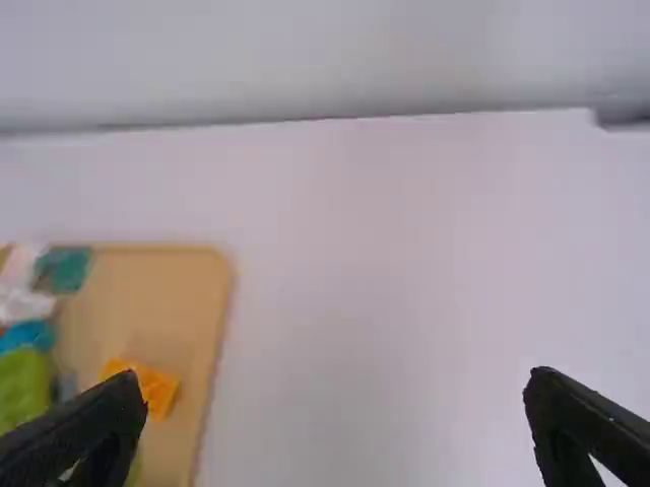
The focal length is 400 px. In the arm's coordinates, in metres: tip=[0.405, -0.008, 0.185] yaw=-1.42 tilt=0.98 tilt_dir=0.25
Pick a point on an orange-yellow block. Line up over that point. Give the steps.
Orange-yellow block: at (147, 385)
Going straight down, the gripper lands at: (383, 442)
Gap right in the picture ≈ -0.175 m
Gap up in the picture ≈ 0.040 m
Picture right, in the arm's axes = (cos(yaw), sin(yaw)) = (cos(-1.42), sin(-1.42)) = (0.150, -0.989)
Picture up, in the arm's axes = (-sin(yaw), cos(yaw)) = (0.989, 0.150)
Move = gap right × picture right + gap up × picture up = -0.175 × (0.150, -0.989) + 0.040 × (0.989, 0.150) = (0.013, 0.179) m
New position = tip + move = (0.405, -0.008) + (0.013, 0.179) = (0.418, 0.171) m
Length of the move = √(0.013² + 0.179²) = 0.179 m
Lined up before moving (within 0.02 m)? 0.179 ≥ 0.02, so no
